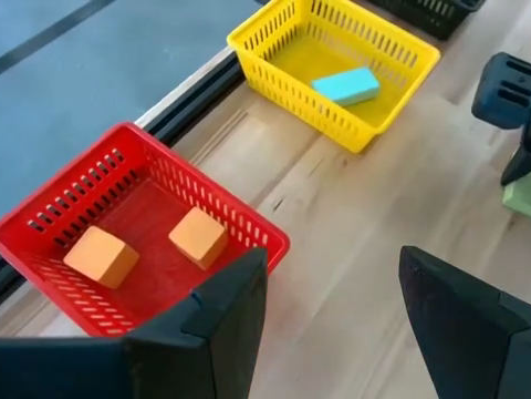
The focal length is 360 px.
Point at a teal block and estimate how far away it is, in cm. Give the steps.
Pixel: (344, 85)
Opposite edges: (341, 71), (350, 105)
Span in the image = sqrt((350 - 341)^2 + (105 - 71)^2) = 35 px
True span ≈ 3.5 cm
Distance from the camera = focal length * true span / span in the image = 360 * 3.5 / 35 = 36.0 cm
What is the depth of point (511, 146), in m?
0.35
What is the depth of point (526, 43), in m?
0.41
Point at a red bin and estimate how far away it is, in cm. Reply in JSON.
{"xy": [248, 225], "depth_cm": 24.8}
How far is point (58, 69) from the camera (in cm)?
137.0
